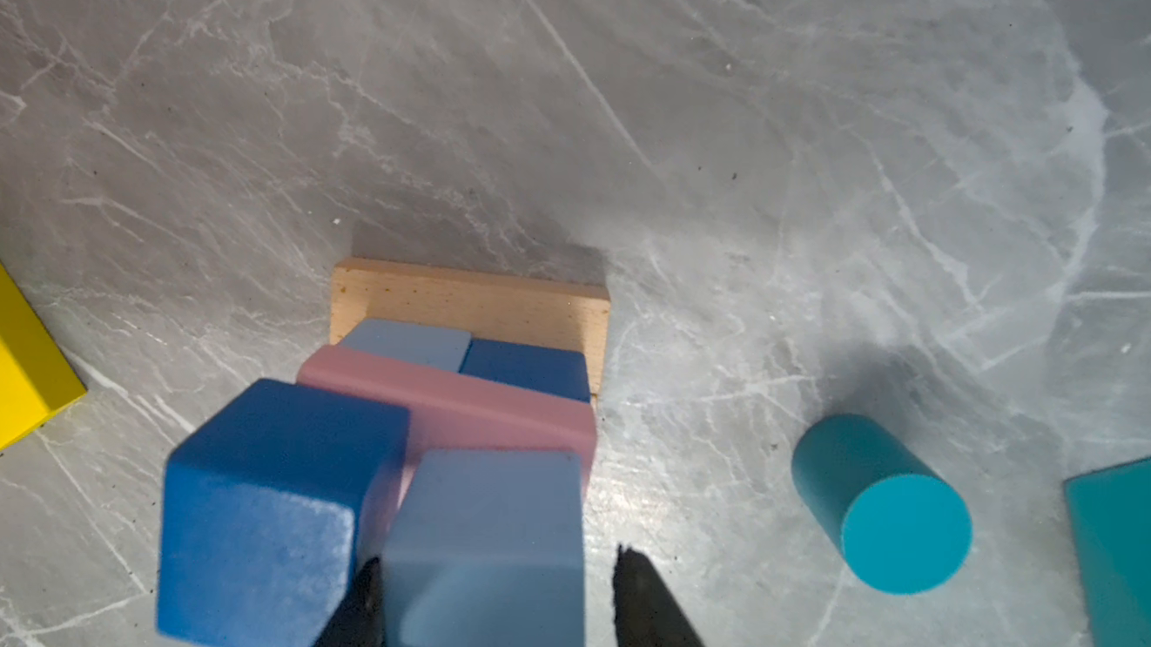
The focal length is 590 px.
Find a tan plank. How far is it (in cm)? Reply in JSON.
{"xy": [552, 314], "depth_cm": 15.4}
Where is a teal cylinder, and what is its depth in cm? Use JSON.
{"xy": [894, 517], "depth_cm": 13.9}
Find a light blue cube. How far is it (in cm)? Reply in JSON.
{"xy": [482, 557], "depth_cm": 8.4}
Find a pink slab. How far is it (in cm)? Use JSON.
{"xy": [465, 412], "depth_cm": 11.3}
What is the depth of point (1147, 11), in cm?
14.4
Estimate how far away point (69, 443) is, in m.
0.191
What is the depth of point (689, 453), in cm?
17.3
